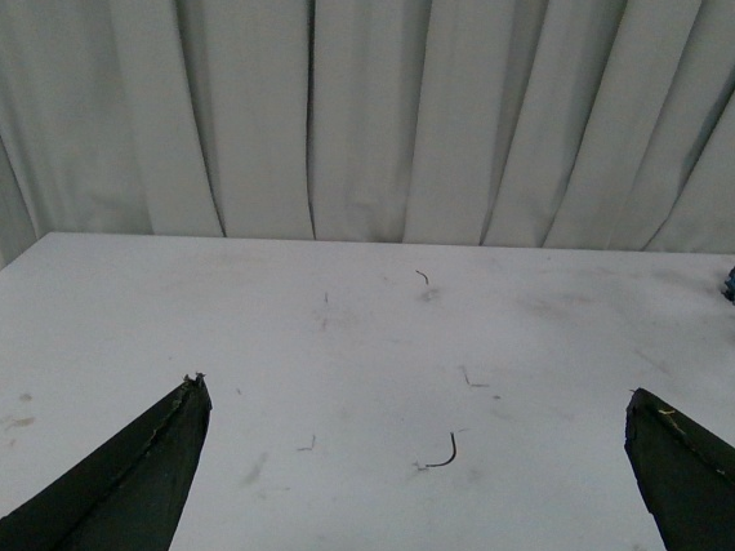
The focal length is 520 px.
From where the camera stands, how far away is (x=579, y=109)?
0.586m

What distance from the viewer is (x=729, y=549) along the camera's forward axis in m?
0.075

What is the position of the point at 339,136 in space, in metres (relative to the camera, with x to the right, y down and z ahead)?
(-0.033, -0.164, 0.607)

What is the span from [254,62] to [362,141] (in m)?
0.148

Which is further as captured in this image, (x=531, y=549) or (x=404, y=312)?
(x=404, y=312)

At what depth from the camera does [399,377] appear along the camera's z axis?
1.572 ft

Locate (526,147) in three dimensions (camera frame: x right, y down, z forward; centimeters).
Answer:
(18.8, -15.1, 60.7)

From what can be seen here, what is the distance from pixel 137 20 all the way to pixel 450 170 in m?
0.380

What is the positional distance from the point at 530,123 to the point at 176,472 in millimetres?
586

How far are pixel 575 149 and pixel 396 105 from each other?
0.728 feet

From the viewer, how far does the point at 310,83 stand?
0.581m

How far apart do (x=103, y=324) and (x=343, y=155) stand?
328 millimetres

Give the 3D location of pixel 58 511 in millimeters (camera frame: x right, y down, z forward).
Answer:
(-40, 30, 65)

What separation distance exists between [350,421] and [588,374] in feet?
0.778

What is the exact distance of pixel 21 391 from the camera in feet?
1.470

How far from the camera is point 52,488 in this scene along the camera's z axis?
6.9 centimetres

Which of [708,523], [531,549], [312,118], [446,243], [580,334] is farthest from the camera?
[446,243]

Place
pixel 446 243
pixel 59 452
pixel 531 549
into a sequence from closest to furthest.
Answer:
pixel 531 549 → pixel 59 452 → pixel 446 243

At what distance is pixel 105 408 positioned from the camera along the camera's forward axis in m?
0.434

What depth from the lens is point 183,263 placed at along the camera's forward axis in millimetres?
639

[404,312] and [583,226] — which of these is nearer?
[404,312]

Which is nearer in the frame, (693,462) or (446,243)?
(693,462)

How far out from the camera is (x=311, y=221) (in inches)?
26.90
